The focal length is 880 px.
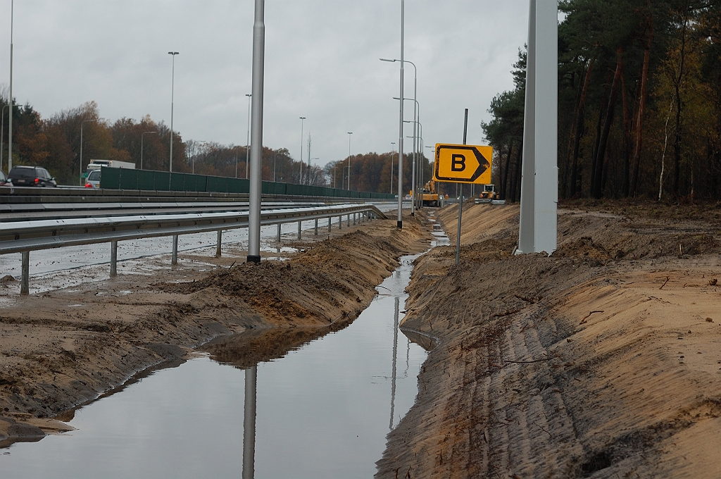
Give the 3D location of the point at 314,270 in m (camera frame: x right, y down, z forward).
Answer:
(-0.82, 0.55, 15.61)

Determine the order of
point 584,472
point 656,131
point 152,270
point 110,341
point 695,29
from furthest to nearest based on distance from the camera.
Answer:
point 656,131
point 695,29
point 152,270
point 110,341
point 584,472

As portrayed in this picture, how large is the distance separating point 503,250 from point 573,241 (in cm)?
196

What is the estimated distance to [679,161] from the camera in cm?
4547

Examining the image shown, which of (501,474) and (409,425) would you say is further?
(409,425)

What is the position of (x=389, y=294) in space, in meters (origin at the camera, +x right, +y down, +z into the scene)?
(0.56, 1.08, 17.30)

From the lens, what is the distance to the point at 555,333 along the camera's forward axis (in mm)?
8242

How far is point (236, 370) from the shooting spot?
882 cm

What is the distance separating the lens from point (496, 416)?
244 inches

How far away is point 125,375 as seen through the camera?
8109 millimetres

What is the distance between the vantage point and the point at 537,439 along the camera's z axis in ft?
17.8

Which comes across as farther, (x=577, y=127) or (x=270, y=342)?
(x=577, y=127)

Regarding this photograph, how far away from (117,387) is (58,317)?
211cm

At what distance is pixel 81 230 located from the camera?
1177 centimetres

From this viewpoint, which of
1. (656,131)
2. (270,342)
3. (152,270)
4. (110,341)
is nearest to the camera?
(110,341)

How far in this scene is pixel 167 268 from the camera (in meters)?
16.1

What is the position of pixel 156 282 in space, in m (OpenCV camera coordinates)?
(-3.18, 0.68, 13.65)

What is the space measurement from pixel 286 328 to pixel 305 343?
109 centimetres

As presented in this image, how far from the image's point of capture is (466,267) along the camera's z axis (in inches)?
575

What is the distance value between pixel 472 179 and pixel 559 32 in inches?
1541

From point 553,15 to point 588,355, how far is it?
10306 mm

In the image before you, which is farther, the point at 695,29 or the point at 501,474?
the point at 695,29

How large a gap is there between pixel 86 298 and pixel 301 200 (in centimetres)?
6194
